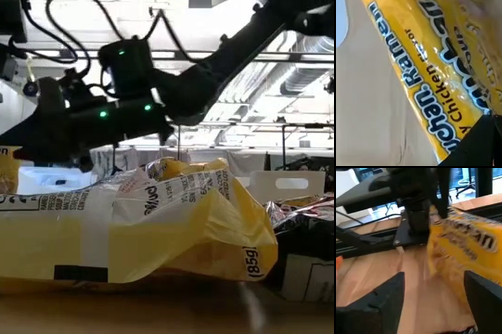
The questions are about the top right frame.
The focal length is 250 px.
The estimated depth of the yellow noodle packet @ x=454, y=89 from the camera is 10 centimetres.
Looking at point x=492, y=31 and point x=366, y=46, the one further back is point x=366, y=46.
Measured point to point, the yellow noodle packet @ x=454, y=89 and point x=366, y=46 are 13 centimetres apart.
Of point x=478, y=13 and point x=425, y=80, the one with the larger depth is point x=478, y=13.
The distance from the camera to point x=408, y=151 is 23 centimetres.
